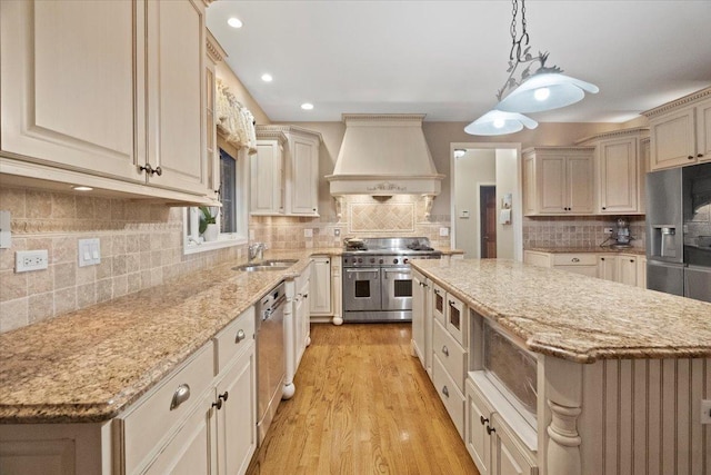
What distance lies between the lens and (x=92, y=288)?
138 cm

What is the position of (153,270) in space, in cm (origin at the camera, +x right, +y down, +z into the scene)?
(-114, 19, 181)

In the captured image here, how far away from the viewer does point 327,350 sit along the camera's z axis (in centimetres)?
318

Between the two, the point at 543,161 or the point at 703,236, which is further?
the point at 543,161

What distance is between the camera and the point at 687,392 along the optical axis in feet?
2.98

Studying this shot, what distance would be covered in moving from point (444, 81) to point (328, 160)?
1890mm

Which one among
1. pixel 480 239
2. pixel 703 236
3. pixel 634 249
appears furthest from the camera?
pixel 480 239

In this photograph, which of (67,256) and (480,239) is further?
(480,239)

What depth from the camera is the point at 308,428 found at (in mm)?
1963

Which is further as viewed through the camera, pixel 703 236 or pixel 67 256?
pixel 703 236

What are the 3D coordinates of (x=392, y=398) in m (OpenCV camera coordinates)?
(0.27, 1.15, 2.29)

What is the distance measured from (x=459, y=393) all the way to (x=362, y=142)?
133 inches

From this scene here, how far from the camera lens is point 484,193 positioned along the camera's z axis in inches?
267

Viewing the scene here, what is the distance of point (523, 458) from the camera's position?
3.46ft

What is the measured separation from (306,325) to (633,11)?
3599 mm

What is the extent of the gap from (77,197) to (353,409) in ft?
6.34

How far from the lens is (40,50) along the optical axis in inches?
31.3

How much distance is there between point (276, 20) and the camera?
244 centimetres

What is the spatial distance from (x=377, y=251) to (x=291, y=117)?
2.25 metres

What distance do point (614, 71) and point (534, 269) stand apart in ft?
8.33

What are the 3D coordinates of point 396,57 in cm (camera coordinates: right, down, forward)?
(37, -165, 294)

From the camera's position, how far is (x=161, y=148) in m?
1.29

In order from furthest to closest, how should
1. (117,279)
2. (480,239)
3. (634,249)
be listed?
1. (480,239)
2. (634,249)
3. (117,279)
